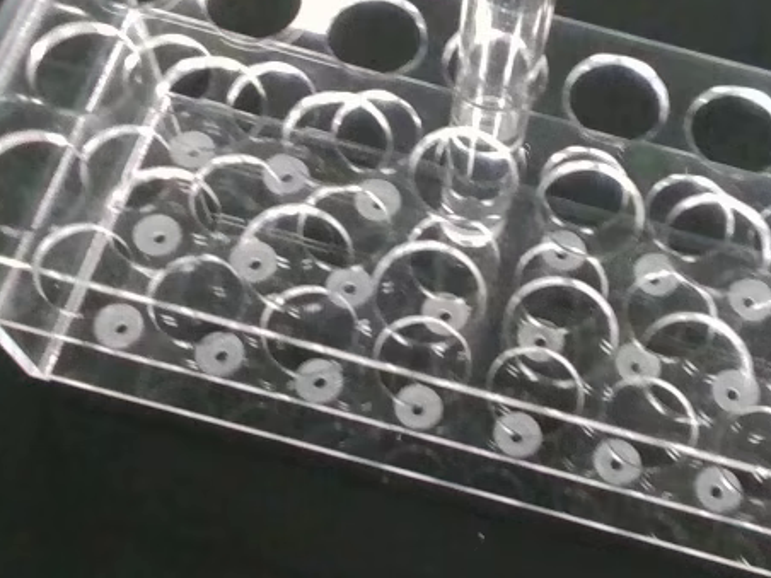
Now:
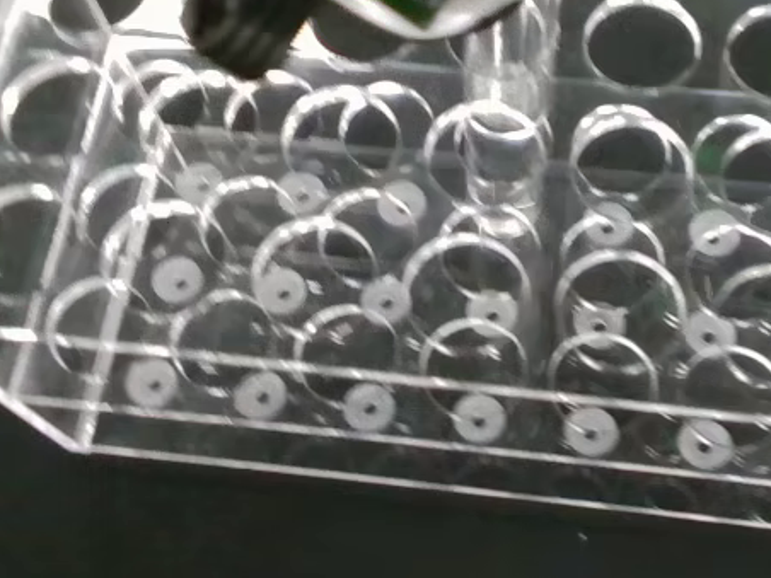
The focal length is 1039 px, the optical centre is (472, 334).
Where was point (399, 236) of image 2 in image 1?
[373, 230]
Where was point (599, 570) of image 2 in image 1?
[502, 560]
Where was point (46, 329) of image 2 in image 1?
[33, 262]
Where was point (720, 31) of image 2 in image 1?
[686, 101]
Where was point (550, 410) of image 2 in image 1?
[484, 408]
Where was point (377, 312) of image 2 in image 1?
[342, 296]
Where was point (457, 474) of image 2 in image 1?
[389, 454]
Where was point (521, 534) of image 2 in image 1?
[437, 517]
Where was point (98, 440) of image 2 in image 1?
[58, 371]
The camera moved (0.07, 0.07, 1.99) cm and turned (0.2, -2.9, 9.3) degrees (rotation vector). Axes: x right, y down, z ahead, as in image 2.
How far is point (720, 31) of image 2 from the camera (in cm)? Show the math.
In image 1: (686, 101)
Lens distortion: small
Corrected for the turn = (686, 101) rotated by (-0.2, 2.9, -9.3) degrees = (700, 66)
Disparity in y = 66 − 31 = 35 px
Pixels from centre = 66 − 334 = -268 px
Depth = (focal length × move down − pixels from centre × move ahead) ÷ disparity = (1039 × 0.07 − (-268) × 1.99) ÷ 35 = (72.73 − (-533.32)) ÷ 35 = 606.05 ÷ 35 = 17.3 cm
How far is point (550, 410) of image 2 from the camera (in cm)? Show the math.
In image 1: (484, 408)
Lens distortion: small
Corrected for the turn = (484, 408) rotated by (-0.2, 2.9, -9.3) degrees = (549, 405)
Disparity in y = 405 − 410 = -5 px, too small to triangulate
Depth ≈ 22.3 cm
